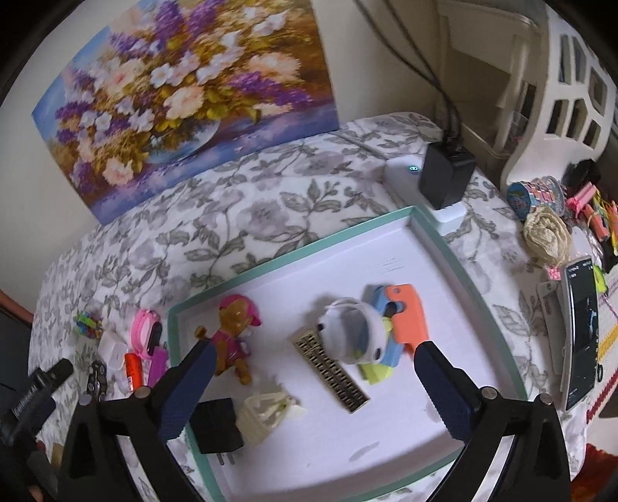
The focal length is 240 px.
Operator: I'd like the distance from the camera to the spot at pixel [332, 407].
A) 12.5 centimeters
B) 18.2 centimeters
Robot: B
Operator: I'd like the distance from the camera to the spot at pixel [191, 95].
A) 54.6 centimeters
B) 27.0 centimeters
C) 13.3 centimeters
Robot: B
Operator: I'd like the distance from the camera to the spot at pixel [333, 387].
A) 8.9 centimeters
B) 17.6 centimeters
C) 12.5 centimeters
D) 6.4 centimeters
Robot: B
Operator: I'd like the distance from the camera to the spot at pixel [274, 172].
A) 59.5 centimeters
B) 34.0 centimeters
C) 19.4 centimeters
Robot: B
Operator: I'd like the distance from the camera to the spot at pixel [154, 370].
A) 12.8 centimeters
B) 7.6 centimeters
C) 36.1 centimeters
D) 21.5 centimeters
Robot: D
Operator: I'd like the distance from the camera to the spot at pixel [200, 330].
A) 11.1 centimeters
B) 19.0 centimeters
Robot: B
